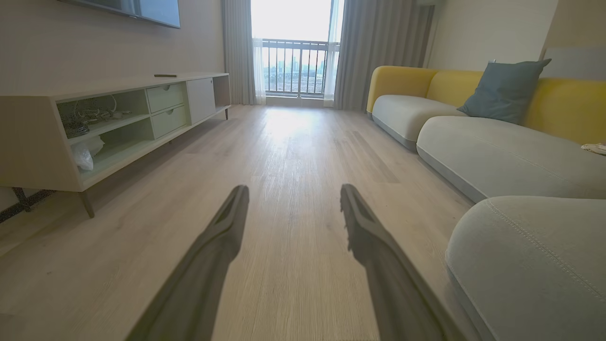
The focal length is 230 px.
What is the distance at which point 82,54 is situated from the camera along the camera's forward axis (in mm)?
1123

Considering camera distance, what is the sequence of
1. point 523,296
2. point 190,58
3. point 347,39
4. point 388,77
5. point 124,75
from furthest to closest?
point 347,39, point 388,77, point 190,58, point 124,75, point 523,296

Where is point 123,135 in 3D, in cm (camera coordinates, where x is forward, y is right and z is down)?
(126.9, -98.8, -15.6)

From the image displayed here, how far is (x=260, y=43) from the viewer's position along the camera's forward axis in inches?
125.44

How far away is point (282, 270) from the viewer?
75.2cm

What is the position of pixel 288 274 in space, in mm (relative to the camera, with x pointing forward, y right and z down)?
(739, -42, 354)

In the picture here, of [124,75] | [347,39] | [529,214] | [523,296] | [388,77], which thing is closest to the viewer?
[523,296]

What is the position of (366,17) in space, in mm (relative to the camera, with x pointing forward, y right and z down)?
(3116, 883, -1987)

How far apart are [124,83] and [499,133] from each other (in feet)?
6.035

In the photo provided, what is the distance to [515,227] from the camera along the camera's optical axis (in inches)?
19.17

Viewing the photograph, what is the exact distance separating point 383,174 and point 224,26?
289.7cm

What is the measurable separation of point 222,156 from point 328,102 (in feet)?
7.597

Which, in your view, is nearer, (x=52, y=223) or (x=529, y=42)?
(x=52, y=223)

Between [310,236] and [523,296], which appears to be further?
[310,236]

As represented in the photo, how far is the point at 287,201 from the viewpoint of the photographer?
1.119 metres

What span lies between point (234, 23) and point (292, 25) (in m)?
0.797

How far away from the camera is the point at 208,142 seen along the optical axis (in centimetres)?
183.9

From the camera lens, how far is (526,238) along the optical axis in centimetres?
45.7

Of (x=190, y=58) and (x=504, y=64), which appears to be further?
(x=190, y=58)

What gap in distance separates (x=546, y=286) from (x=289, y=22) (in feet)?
11.975

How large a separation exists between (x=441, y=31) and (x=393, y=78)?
109.1cm

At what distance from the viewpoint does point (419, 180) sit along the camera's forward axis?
4.576 ft

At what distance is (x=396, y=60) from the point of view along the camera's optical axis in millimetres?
3285
